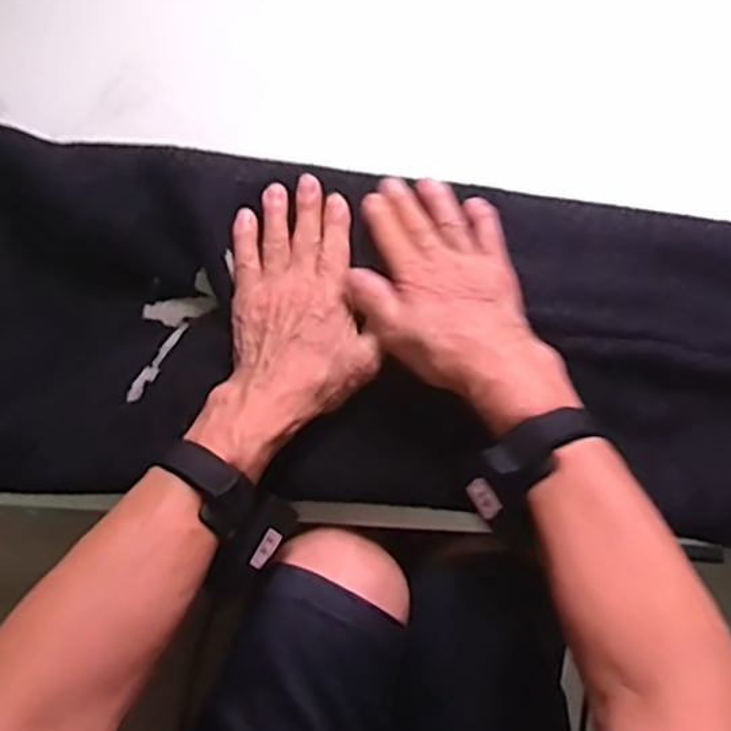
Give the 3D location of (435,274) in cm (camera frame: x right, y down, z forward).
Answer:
(4.8, -6.1, 50.0)

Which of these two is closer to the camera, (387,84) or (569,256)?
(569,256)

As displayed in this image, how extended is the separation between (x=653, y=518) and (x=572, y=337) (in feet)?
0.48

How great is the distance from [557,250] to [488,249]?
0.160ft

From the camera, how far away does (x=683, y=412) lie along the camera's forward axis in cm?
49.2

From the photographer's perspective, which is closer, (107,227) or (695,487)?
(695,487)

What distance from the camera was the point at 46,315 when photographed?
1.802 ft

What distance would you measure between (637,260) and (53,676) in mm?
422

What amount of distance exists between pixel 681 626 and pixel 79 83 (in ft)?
1.89

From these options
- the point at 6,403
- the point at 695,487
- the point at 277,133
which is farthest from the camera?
the point at 277,133

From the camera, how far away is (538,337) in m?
0.48

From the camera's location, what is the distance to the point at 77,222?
552 mm

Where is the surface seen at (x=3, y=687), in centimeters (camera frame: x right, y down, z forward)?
(-16.3, 14.6, 35.8)

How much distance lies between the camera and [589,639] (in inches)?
14.40

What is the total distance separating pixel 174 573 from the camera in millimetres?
415

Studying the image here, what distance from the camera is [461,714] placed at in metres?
0.49

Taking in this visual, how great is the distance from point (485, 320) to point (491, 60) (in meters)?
0.28

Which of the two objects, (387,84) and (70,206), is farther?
(387,84)

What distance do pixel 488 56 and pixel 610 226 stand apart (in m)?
0.21

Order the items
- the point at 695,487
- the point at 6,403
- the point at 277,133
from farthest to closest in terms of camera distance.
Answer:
the point at 277,133 > the point at 6,403 > the point at 695,487

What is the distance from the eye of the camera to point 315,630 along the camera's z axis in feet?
1.57

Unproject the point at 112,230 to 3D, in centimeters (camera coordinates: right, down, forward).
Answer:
(-17.9, -9.7, 55.1)

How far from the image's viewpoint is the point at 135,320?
0.55 metres
